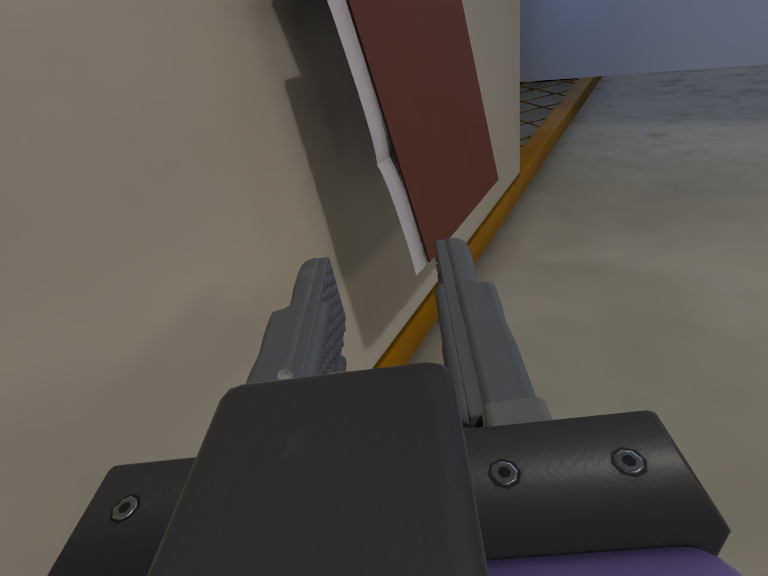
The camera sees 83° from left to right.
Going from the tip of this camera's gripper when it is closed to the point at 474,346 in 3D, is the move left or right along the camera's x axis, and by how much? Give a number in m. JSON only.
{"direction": "right", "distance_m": 0.020}

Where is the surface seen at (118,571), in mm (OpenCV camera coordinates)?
(-38, 41, 62)

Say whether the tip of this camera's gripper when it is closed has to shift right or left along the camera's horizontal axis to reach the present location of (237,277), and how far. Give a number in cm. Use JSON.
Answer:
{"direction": "left", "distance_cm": 7.7}

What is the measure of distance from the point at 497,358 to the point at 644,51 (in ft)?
2.89

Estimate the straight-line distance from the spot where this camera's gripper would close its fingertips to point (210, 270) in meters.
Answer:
0.10

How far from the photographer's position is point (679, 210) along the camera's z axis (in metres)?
0.55

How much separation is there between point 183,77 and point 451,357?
166 millimetres

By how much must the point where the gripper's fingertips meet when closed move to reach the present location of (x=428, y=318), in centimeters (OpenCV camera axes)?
(4.3, 3.3, 27.6)

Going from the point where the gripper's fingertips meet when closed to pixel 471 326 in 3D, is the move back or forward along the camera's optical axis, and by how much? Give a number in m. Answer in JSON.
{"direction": "back", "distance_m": 0.051}

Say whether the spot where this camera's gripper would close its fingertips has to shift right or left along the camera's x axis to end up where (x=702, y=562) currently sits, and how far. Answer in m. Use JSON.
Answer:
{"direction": "right", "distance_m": 0.036}

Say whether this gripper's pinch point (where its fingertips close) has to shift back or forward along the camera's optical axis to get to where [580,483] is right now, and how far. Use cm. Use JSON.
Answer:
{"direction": "back", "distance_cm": 9.7}

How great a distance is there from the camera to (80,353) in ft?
0.54

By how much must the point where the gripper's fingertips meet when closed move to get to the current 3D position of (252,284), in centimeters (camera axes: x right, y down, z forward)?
(-7.2, 0.1, 7.5)

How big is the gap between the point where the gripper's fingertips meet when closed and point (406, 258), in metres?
0.22

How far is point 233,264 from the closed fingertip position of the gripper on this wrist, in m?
0.10

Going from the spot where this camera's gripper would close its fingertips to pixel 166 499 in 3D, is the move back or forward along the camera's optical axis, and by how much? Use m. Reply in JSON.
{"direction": "back", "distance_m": 0.088}

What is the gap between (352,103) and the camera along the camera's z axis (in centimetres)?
28.1

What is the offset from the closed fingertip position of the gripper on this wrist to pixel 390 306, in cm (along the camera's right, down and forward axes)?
(0.4, 1.8, 21.1)

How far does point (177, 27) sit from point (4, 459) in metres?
0.17

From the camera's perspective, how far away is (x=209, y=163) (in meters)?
0.20
